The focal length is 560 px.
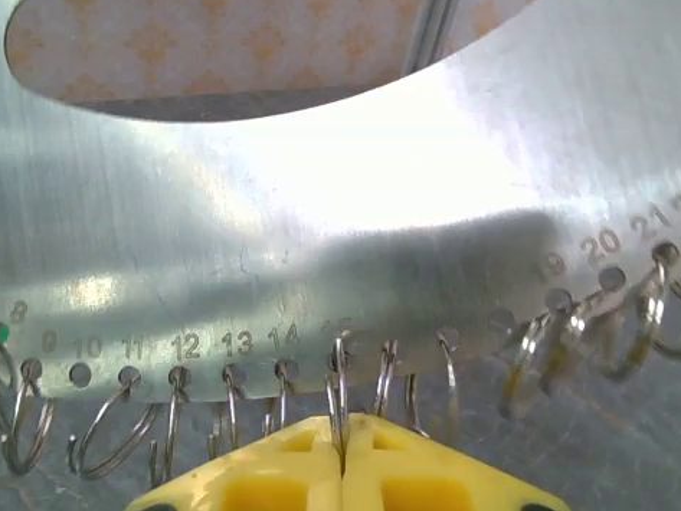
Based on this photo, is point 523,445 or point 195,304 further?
point 523,445

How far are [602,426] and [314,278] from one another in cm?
35.3

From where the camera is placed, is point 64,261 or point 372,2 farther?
point 372,2

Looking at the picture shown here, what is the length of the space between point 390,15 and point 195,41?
282 millimetres

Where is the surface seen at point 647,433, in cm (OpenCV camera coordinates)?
(21.1, 12.3, 38.7)

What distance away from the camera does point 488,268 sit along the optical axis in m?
0.097

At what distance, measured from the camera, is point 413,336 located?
0.322 feet

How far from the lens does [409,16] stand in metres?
0.792

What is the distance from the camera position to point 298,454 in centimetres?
7.8

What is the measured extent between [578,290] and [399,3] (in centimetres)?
76.7

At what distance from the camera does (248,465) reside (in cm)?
7.5

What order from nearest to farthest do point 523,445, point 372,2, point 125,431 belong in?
point 125,431
point 523,445
point 372,2

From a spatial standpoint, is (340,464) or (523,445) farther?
(523,445)

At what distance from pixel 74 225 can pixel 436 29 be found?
791 millimetres

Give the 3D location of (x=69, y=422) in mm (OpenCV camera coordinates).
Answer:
(-150, 92, 315)

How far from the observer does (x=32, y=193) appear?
0.111m

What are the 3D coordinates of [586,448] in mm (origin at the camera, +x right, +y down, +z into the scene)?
(160, 125, 367)

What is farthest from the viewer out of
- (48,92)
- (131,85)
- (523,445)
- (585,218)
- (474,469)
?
(131,85)

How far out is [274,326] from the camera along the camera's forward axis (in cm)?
10.2

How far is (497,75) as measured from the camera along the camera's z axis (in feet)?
0.351

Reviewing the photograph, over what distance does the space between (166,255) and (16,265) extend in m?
0.030

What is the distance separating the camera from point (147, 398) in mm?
102
